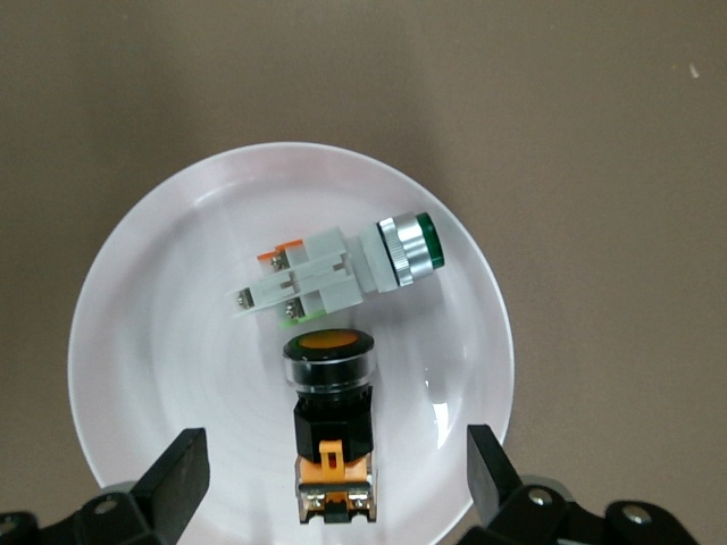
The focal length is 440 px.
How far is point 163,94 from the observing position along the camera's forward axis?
0.204 metres

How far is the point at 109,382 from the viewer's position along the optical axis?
0.193m

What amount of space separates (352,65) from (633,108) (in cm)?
12.6

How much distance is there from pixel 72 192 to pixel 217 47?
9.6 cm

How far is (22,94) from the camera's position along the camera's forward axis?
207 mm

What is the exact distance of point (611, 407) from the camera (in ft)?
0.615

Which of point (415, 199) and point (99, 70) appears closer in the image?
point (415, 199)

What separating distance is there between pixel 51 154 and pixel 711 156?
0.299 metres

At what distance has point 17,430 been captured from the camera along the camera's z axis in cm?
20.2

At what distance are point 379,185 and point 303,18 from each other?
3.52 inches

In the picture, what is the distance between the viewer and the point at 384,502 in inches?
7.35

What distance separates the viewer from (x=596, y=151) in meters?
0.192

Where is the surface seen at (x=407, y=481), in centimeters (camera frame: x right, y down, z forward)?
(1.8, 8.9, 18.7)

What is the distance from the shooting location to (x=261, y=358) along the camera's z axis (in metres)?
0.197

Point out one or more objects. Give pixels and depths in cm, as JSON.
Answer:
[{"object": "green button", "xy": [341, 273], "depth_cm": 16.1}, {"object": "orange switch", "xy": [329, 420], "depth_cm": 15.8}, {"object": "pink plate", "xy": [136, 294], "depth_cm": 19.6}]

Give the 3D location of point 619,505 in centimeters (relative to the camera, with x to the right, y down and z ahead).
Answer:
(5.7, 5.2, 9.8)
